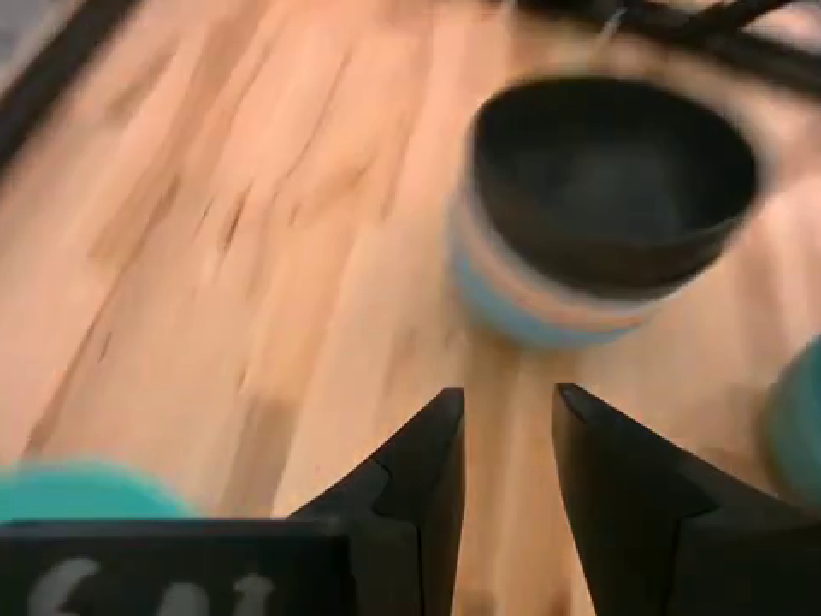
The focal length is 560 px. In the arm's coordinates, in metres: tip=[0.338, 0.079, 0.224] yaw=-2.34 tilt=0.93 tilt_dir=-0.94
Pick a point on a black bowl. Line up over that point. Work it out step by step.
Black bowl: pixel (614, 168)
Spot straight below the gripper: (381, 568)
Gap right in the picture ≈ 0.106 m
Gap up in the picture ≈ 0.199 m
Picture right, in the arm's axes = (cos(yaw), sin(yaw)) = (cos(-2.34), sin(-2.34)) = (-0.696, -0.718)
Picture up, in the arm's axes = (-sin(yaw), cos(yaw)) = (0.718, -0.696)
Move = gap right × picture right + gap up × picture up = 0.106 × (-0.696, -0.718) + 0.199 × (0.718, -0.696) = (0.069, -0.215) m
Target = tip + move = (0.338, 0.079) + (0.069, -0.215) = (0.407, -0.136) m
Distance to move = √(0.069² + (-0.215)²) = 0.226 m
Lined up already (within 0.02 m)? 0.226 ≥ 0.02, so no
